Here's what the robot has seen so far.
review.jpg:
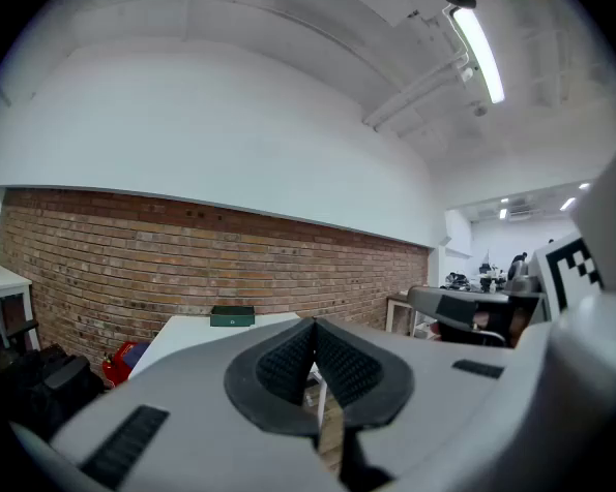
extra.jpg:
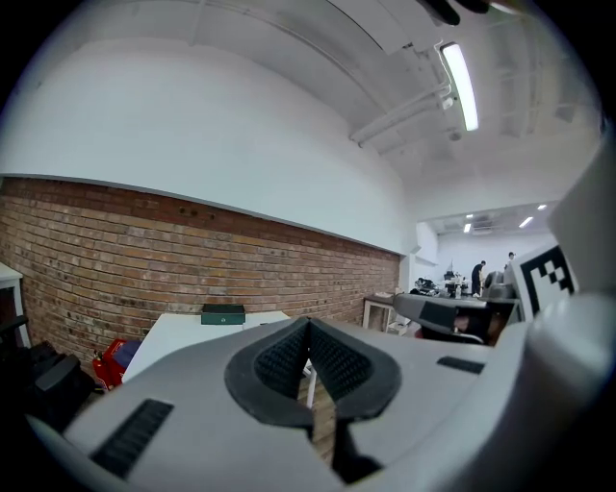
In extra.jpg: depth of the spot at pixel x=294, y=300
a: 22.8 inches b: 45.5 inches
b
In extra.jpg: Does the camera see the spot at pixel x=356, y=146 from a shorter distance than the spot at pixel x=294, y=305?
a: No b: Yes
a
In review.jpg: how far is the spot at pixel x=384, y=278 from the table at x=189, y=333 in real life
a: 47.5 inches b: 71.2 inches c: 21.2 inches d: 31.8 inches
b
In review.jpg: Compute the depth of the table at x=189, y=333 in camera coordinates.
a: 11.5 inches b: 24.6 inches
b
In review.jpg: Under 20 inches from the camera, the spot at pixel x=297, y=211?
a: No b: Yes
a
